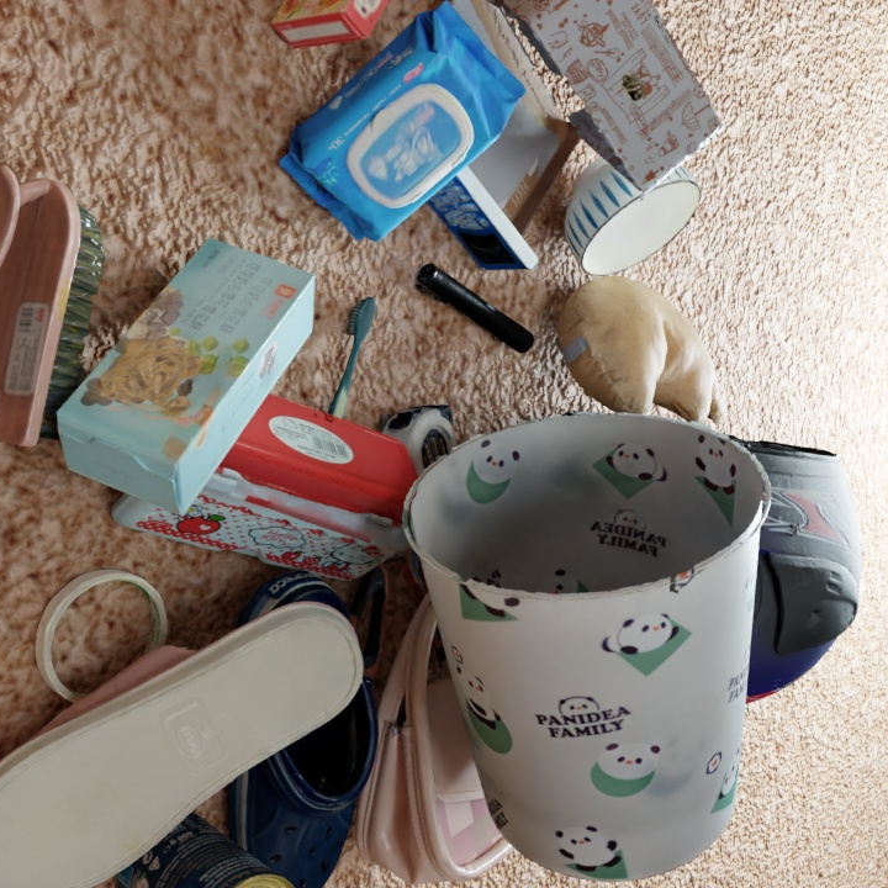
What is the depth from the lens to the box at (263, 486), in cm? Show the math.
Edge pixels: (122, 496), (387, 561)
Real span across the line of sight ≈ 18.2 cm
Span in pixels = √((387 − 122)² + (561 − 496)²) = 273 px
Focal length ≈ 1130 px
Depth = focal length × real span ÷ span in pixels = 1130 × 18.2 ÷ 273 = 75.3 cm
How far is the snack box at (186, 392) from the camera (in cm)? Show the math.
Edge pixels: (269, 257), (107, 487)
Real span across the line of sight ≈ 16.3 cm
Span in pixels = √((269 − 107)² + (487 − 257)²) = 281 px
Depth = focal length × real span ÷ span in pixels = 1130 × 16.3 ÷ 281 = 65.5 cm
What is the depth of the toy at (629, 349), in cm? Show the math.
Edge pixels: (562, 355), (711, 356)
Real span across the line of sight ≈ 13.2 cm
Span in pixels = √((711 − 562)² + (356 − 355)²) = 149 px
Depth = focal length × real span ÷ span in pixels = 1130 × 13.2 ÷ 149 = 100.1 cm
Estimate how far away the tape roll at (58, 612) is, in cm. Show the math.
Edge pixels: (38, 670), (159, 592)
Real span across the line of sight ≈ 9.0 cm
Span in pixels = √((159 − 38)² + (670 − 592)²) = 144 px
Depth = focal length × real span ÷ span in pixels = 1130 × 9.0 ÷ 144 = 70.6 cm
